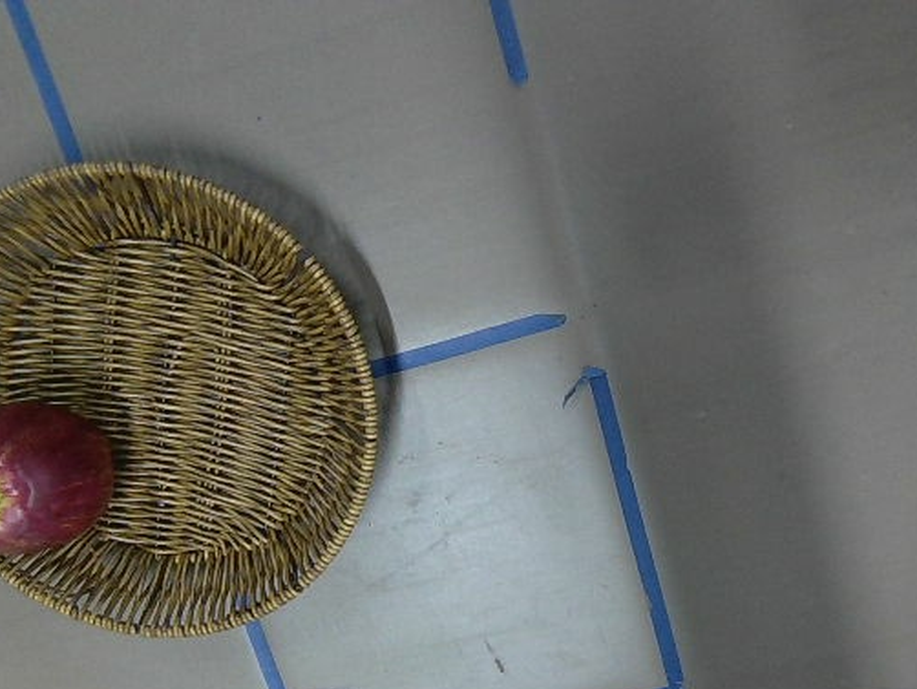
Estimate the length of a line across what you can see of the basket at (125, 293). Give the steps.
Physical size ≈ 24.9 cm
Edge pixels: (157, 169), (157, 635)
Apparent size = 635 - 169 = 466 px
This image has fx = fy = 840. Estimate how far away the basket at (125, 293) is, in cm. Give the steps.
Distance = focal length × physical size / apparent size = 840 × 24.9 / 466 = 44.9 cm
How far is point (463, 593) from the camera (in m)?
0.493
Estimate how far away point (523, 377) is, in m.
0.465
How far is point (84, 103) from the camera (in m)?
0.437
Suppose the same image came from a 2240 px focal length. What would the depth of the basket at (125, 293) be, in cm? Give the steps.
Distance = focal length × physical size / apparent size = 2240 × 24.9 / 466 = 119.7 cm
